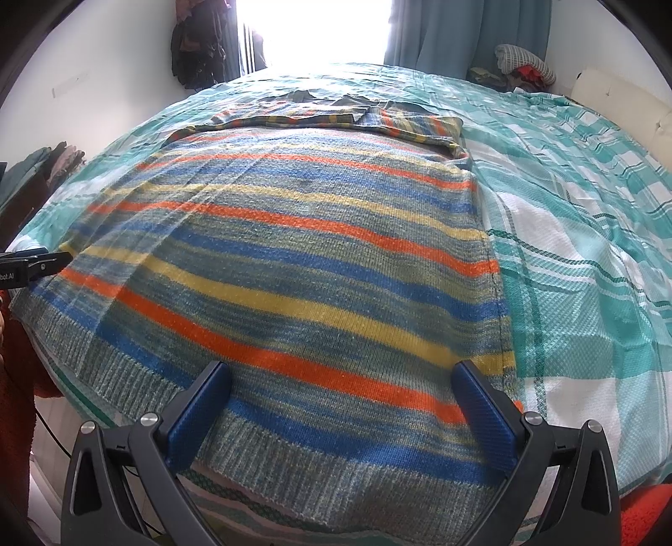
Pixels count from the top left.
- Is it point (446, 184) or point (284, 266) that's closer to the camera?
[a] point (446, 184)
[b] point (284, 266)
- b
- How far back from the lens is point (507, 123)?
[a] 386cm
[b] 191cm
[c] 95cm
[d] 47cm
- d
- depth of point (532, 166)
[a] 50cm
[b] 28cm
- b
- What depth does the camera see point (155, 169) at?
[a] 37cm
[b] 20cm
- b
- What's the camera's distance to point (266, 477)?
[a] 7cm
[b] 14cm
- a
